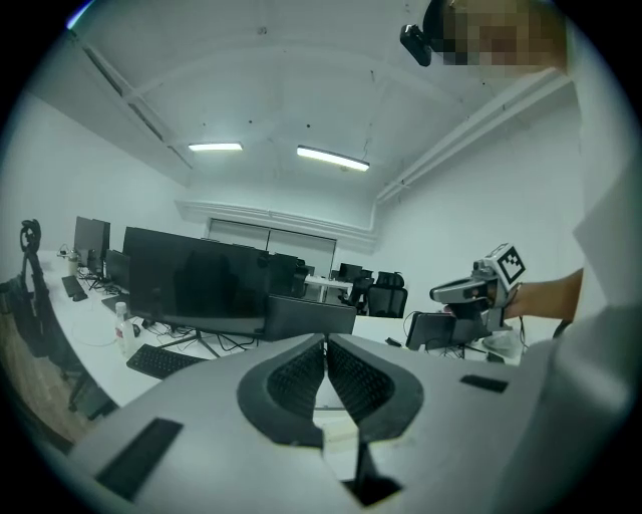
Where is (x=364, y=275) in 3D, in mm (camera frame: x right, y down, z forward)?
(869, 386, 3015)

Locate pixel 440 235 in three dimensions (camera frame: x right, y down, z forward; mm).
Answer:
(1702, -307, 1834)

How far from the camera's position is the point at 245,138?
2.469 metres

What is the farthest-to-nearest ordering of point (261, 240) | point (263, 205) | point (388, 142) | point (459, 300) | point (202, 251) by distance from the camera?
1. point (261, 240)
2. point (263, 205)
3. point (388, 142)
4. point (202, 251)
5. point (459, 300)

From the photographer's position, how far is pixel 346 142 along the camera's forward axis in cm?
238.0

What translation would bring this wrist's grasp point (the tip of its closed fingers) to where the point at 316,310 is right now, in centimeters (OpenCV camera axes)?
(-3.6, 20.9, 59.9)

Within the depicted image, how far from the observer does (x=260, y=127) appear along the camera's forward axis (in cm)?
222.3

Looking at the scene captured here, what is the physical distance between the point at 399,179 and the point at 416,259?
1.435m

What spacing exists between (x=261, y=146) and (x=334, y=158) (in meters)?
1.796

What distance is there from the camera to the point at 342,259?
3.858 metres

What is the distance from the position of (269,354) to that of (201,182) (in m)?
5.106

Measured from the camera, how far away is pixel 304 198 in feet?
11.447

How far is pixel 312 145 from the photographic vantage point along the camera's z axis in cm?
258.7

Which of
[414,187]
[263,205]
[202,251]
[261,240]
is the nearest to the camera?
[202,251]

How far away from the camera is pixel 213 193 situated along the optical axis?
10.907 feet

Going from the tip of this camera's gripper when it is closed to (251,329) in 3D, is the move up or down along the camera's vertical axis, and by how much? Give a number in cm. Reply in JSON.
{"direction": "down", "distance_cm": 25.5}

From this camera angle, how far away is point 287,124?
2154 mm

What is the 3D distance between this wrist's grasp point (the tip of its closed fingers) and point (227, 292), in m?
0.573

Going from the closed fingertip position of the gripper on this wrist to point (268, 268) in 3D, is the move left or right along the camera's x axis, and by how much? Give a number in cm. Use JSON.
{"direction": "left", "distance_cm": 22.6}

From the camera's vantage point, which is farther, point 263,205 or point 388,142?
point 263,205

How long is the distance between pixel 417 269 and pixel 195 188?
18.494 ft

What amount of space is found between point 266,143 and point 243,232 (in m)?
2.255

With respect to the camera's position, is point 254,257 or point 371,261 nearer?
point 254,257

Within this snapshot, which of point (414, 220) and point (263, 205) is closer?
point (414, 220)

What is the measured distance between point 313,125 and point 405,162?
1.874 m

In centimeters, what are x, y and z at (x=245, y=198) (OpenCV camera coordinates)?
(-191.2, -145.8, 338.8)

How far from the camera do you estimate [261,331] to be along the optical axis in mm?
585
